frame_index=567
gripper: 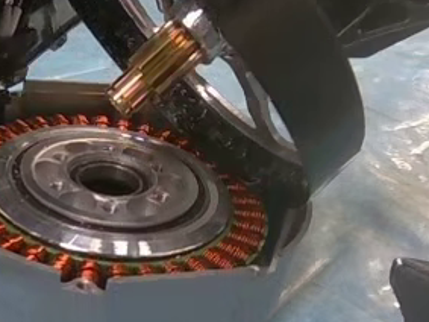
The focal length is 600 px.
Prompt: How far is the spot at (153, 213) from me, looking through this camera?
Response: About 0.127 m.

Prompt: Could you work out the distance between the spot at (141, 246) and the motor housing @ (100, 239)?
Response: Close to 0.008 m.

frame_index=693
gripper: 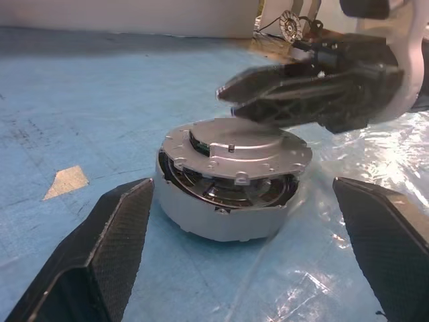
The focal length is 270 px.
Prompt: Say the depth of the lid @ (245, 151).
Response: Its depth is about 0.142 m.

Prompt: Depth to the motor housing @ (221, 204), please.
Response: 0.134 m, roughly.

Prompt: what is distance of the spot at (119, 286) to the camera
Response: About 0.071 m from the camera.

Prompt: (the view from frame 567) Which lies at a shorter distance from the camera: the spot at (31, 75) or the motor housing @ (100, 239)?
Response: The motor housing @ (100, 239) is the nearer one.

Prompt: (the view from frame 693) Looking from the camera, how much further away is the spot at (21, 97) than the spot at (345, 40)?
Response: Looks like 0.098 m.

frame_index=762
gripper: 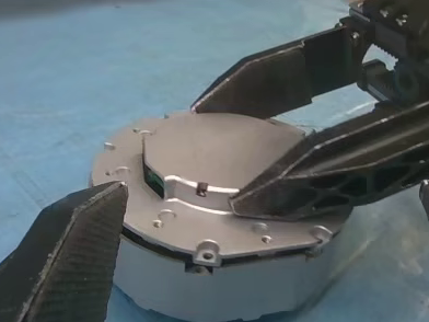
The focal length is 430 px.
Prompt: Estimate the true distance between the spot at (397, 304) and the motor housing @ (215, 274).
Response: Around 0.078 m.

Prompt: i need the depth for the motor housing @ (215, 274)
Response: About 0.120 m from the camera.

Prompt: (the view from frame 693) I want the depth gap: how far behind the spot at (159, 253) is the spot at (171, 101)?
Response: 0.178 m.

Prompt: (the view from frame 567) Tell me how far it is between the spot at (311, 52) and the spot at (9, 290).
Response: My estimate is 0.067 m.

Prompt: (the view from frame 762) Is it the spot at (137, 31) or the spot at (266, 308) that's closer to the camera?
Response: The spot at (266, 308), it seems.

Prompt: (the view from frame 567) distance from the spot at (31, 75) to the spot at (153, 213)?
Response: Straight line: 0.150 m.

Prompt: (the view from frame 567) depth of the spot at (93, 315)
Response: Looks like 0.104 m.

